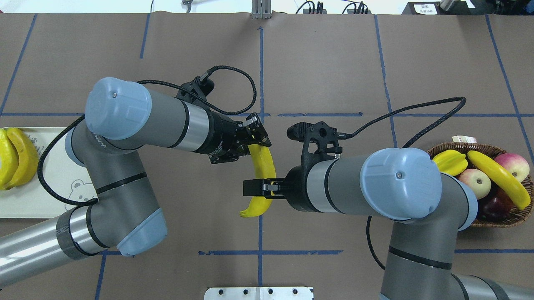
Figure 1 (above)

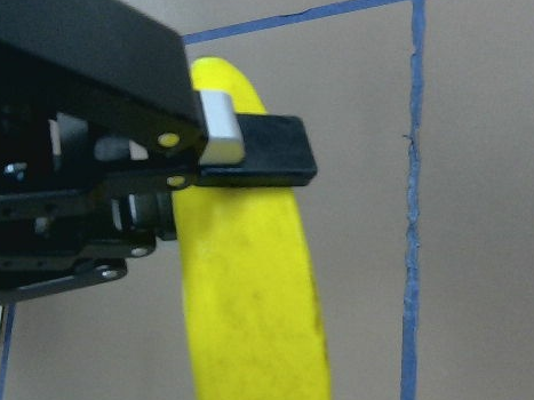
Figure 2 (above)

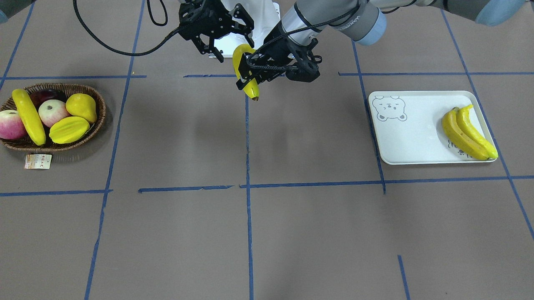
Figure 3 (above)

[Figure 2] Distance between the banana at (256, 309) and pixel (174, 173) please ~4.5 centimeters
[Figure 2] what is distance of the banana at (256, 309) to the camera ~14.8 centimeters
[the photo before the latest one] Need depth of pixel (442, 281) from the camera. ~35.1 centimeters
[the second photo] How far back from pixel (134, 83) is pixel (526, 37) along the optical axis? ~24.0 centimeters
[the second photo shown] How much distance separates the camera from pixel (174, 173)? ~13.7 centimeters
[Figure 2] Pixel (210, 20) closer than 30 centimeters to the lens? Nope
